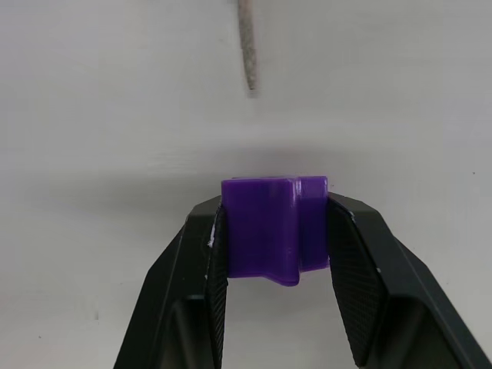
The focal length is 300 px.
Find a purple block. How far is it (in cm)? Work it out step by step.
Location: (275, 215)
Endpoints: (274, 177), (274, 280)
Size in pixels = 280 - 177 = 103 px
Physical size ≈ 2.9 cm
Distance from the camera = focal length * physical size / size in pixels = 300 * 2.9 / 103 = 8.4 cm
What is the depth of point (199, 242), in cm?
6.8
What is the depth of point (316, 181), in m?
0.089
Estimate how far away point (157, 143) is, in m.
0.107
